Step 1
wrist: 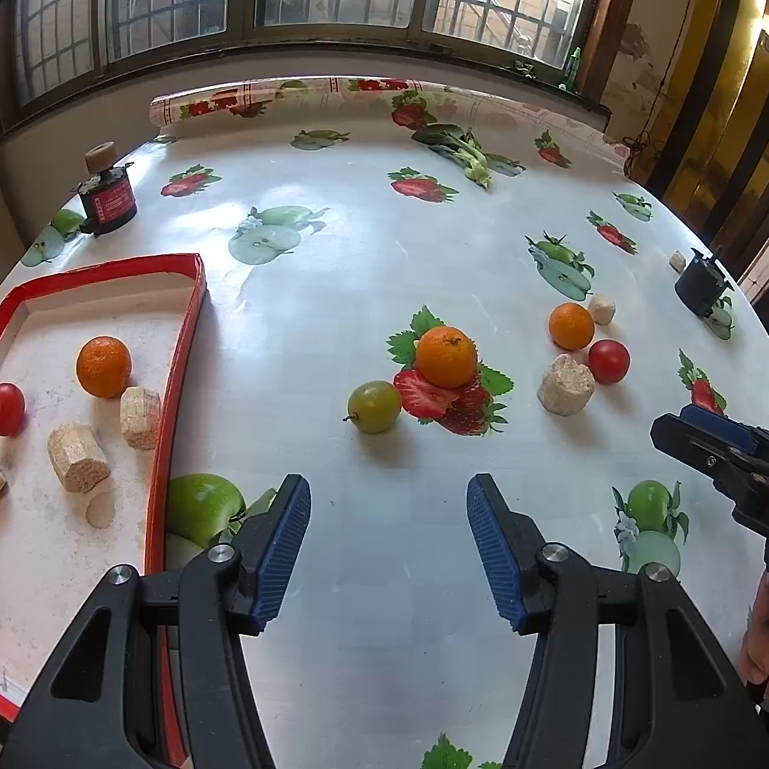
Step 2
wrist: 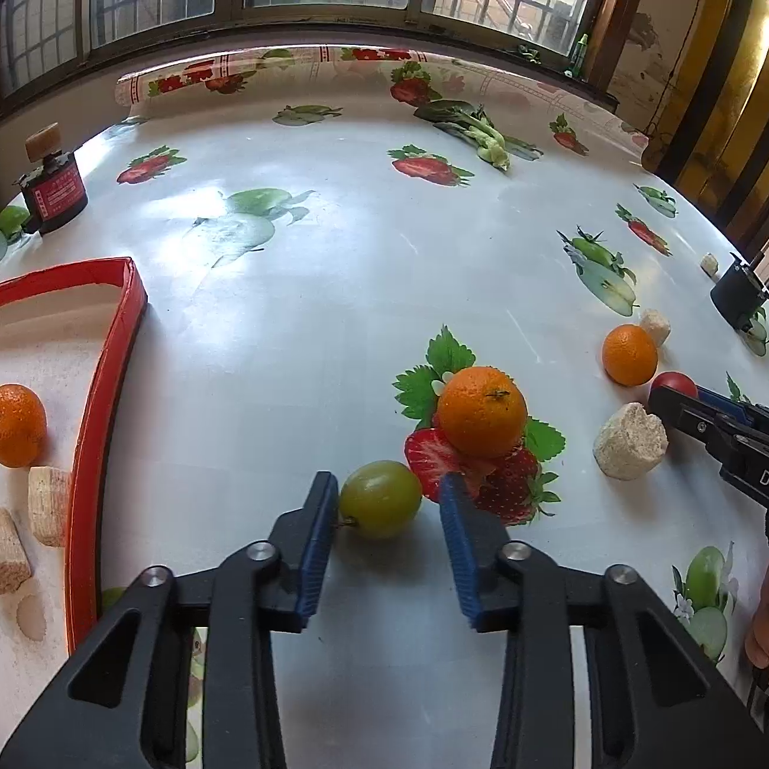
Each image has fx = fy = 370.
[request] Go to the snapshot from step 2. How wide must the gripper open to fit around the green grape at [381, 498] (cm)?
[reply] Looks like 2.5 cm.
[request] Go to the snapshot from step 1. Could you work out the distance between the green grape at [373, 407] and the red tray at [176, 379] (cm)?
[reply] 10.5 cm
